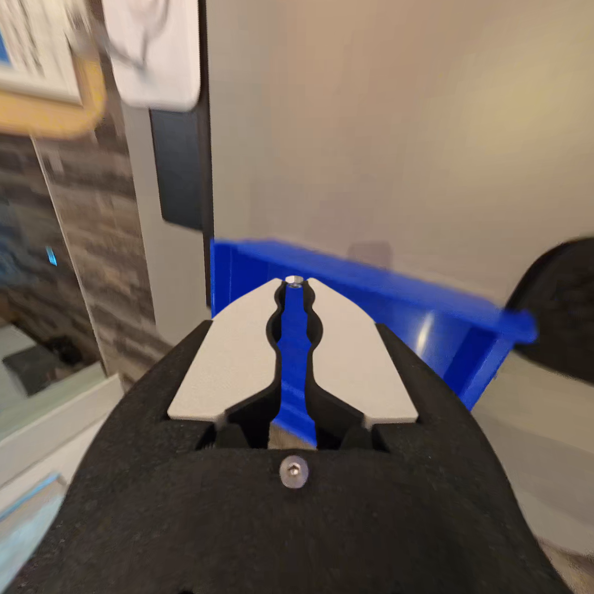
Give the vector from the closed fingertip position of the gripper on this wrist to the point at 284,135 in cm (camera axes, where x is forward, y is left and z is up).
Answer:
(14.4, 1.4, 17.9)

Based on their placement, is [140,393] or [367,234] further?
[367,234]

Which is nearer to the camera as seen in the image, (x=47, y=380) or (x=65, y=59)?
(x=65, y=59)

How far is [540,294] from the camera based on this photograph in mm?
219

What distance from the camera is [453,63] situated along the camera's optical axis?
205 millimetres

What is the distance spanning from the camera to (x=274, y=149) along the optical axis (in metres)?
0.30

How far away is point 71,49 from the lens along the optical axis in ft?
0.66

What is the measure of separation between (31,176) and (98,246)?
2.824 ft

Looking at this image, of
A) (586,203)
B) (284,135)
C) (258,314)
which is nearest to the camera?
(258,314)

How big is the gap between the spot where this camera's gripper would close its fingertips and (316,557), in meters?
0.12

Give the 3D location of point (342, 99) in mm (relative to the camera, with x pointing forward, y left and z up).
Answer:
(249, -46, 198)

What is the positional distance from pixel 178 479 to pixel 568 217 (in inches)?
12.25

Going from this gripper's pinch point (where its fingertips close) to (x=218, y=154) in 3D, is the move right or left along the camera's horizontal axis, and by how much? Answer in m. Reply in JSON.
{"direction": "left", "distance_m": 0.104}

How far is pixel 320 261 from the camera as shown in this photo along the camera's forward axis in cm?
26.3

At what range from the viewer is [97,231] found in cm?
187.9

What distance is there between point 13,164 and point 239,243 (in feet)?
10.42

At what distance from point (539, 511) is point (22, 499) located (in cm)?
337.3

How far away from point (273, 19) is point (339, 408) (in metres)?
0.36

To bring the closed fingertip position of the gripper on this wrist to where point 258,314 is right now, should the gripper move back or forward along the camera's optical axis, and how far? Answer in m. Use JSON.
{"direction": "back", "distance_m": 0.046}

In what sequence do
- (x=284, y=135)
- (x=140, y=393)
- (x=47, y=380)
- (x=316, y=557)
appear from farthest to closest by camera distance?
(x=47, y=380) > (x=284, y=135) > (x=140, y=393) > (x=316, y=557)

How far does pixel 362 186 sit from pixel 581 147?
166 millimetres

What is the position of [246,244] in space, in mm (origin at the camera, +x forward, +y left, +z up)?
(262, 53, 55)

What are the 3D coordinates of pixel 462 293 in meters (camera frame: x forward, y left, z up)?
(0.260, -0.172, 0.004)

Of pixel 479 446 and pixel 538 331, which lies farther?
pixel 538 331

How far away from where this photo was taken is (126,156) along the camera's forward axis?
4.706 ft

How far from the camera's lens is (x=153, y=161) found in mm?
394

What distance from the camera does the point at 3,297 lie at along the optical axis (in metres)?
3.62
